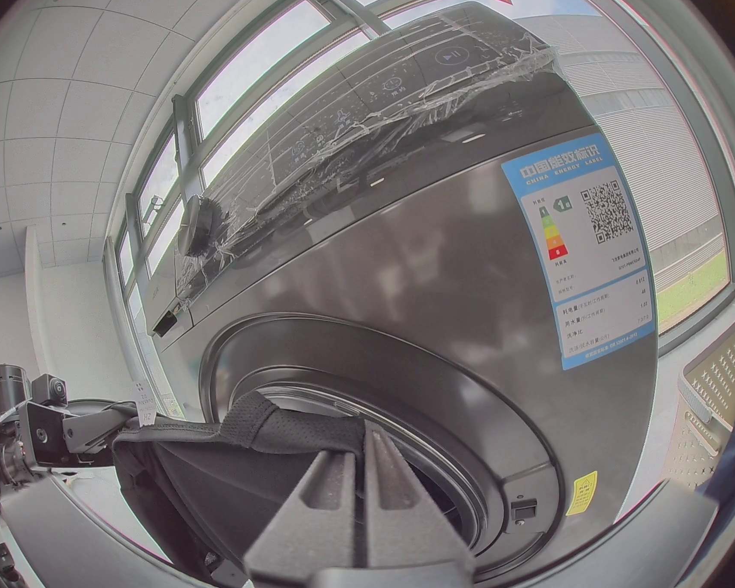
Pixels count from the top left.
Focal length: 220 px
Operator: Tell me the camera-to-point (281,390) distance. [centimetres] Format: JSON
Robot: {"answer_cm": 18.3}
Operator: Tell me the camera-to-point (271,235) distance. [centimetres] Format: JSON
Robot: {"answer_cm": 14.6}
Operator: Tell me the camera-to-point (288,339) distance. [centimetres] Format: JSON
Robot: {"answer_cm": 16.8}
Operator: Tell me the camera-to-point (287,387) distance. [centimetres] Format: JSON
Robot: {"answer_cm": 18.0}
